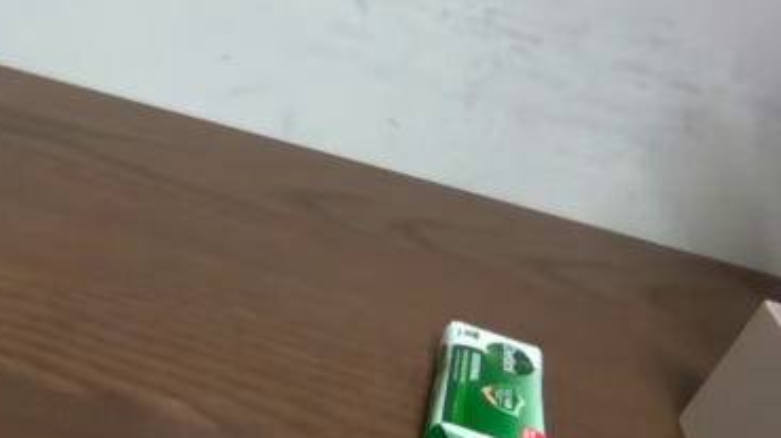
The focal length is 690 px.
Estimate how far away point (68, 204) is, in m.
0.453
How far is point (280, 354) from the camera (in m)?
0.378
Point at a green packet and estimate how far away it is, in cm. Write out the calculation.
Position in the image: (483, 424)
Edges: (434, 392), (542, 412)
Span in pixels = sqrt((542 - 434)^2 + (412 - 392)^2) = 110 px
Physical span: about 5.5 cm
Depth = focal length * physical span / span in pixels = 690 * 5.5 / 110 = 34.5 cm
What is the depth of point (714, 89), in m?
0.552
